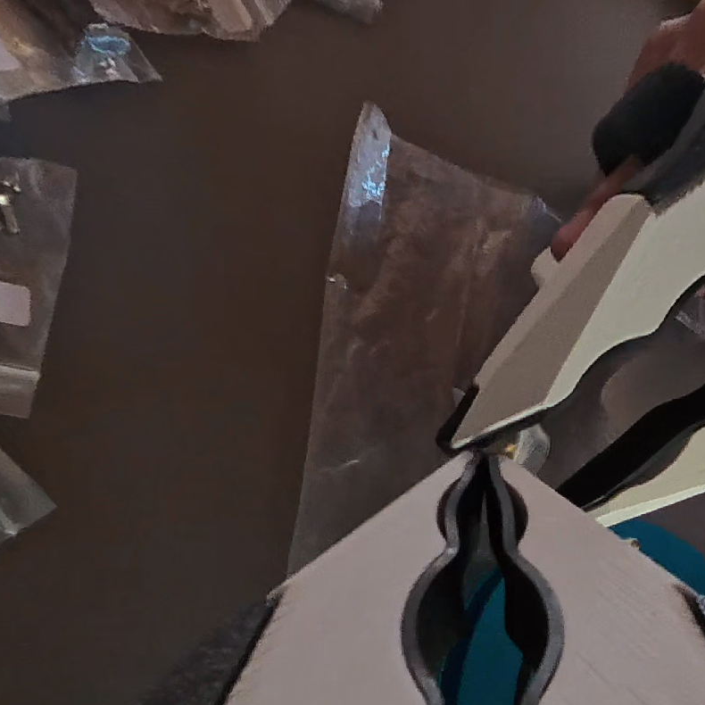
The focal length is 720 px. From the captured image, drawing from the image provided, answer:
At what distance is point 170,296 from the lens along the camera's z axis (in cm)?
20.0

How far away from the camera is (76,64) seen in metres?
0.211

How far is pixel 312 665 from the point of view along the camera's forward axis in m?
0.081

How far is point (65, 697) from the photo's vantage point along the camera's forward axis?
0.492 ft

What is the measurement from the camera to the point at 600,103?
31.4 cm

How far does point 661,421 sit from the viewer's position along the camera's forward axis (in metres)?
0.165

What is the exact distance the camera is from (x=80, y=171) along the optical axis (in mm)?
207
